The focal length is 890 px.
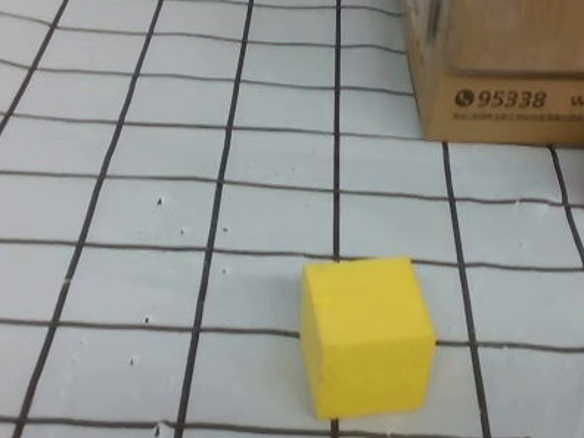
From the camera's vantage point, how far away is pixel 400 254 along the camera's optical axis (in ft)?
1.183

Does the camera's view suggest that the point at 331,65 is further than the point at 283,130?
Yes

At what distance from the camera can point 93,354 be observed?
0.317m

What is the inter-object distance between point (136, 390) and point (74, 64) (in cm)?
21.8

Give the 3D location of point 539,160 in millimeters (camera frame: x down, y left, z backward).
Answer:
(-28, -115, -410)

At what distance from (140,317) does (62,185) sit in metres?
0.088

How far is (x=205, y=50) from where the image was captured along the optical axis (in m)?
0.480

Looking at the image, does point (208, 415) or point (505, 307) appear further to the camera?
point (505, 307)

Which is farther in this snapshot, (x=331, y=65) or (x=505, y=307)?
(x=331, y=65)

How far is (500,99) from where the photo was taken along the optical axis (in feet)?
1.312

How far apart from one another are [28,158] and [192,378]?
0.147 meters

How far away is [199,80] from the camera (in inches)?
18.01

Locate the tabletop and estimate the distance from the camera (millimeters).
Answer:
(89, 230), 366 millimeters

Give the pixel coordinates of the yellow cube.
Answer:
[367, 335]

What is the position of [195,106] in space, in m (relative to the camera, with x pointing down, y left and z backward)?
(-0.055, 0.047, -0.438)

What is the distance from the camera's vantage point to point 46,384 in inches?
12.07

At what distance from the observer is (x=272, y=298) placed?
1.115 ft

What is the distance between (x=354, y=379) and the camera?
285 mm

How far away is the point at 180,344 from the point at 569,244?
6.57 inches
